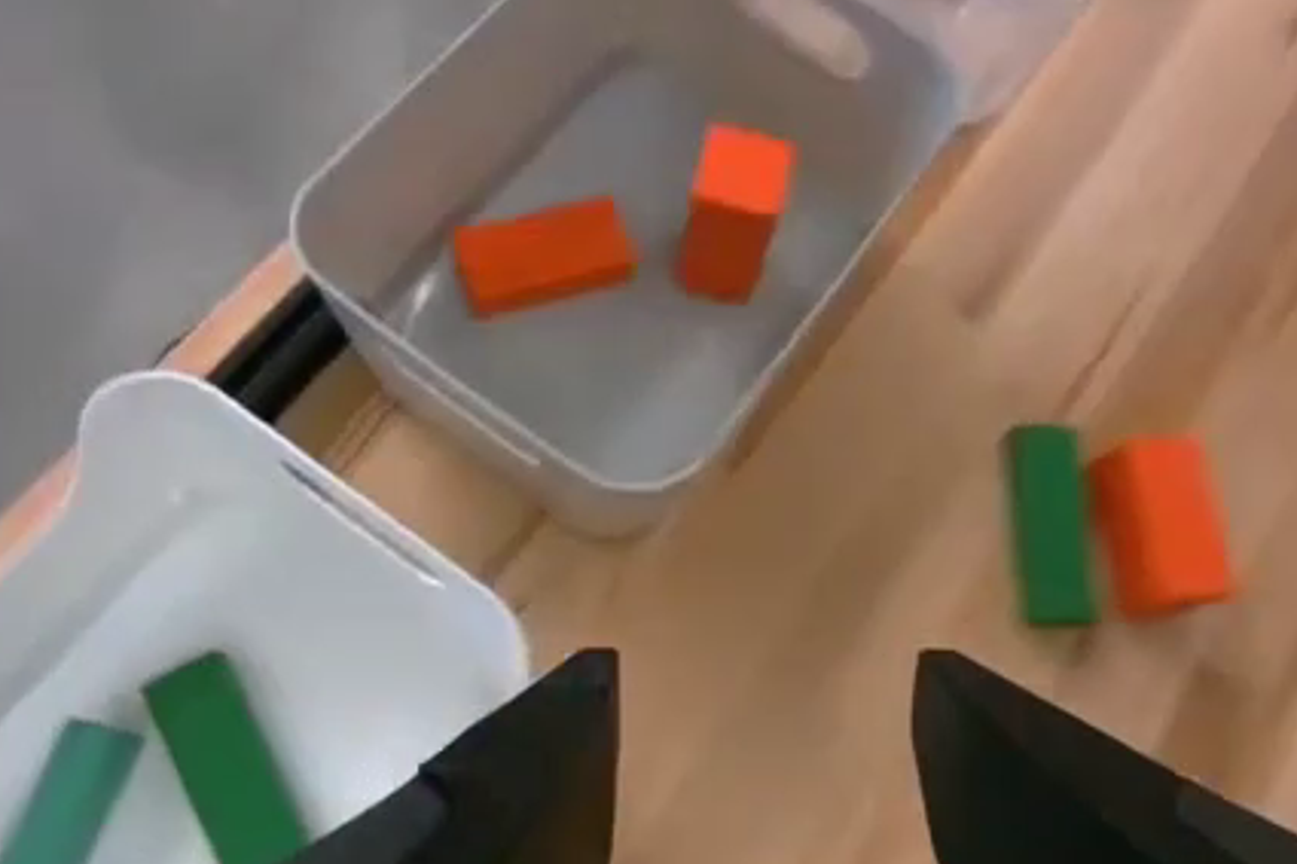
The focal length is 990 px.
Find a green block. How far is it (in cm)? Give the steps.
Pixel: (193, 697)
Edge pixels: (185, 786), (268, 748)
Apparent span = √((268 - 185)² + (786 - 748)²) = 91 px
Actual span ≈ 2.5 cm
Distance from the camera = focal length · actual span / apparent span = 990 · 2.5 / 91 = 27.2 cm
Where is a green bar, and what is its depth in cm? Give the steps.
Pixel: (1042, 447)
Edge pixels: (1039, 426), (1062, 623)
Apparent span = √((1062 - 1039)² + (623 - 426)²) = 198 px
Actual span ≈ 7.3 cm
Distance from the camera = focal length · actual span / apparent span = 990 · 7.3 / 198 = 36.5 cm
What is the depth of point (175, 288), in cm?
119.5
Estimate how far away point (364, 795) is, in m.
0.31
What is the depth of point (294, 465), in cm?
26.6
